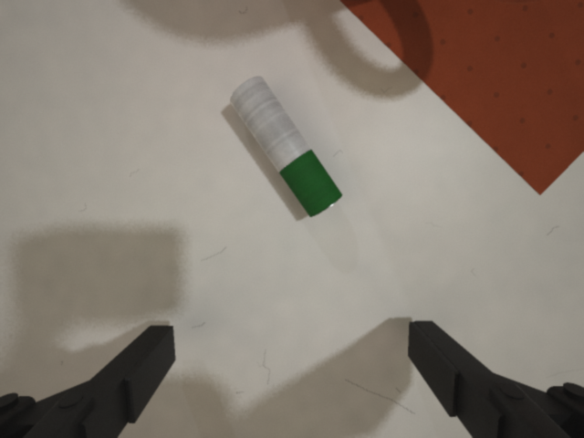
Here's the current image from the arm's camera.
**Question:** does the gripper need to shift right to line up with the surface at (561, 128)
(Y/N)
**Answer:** Y

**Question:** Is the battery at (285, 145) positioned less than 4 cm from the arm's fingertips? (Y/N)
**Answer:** N

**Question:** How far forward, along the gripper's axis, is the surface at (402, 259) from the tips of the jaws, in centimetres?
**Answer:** 1.0

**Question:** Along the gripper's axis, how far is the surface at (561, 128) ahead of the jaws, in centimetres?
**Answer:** 1.0

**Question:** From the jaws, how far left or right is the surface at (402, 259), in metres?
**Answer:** right: 0.044

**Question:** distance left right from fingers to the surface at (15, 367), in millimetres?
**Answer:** left: 115

